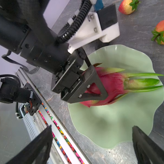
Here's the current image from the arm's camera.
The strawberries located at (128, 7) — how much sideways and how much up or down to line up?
right: 0.129 meters / up: 0.152 meters
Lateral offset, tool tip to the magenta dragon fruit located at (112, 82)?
right: 0.048 meters
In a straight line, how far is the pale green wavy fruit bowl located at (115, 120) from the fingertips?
0.157 meters
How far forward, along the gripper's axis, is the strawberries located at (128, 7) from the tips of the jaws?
0.321 meters
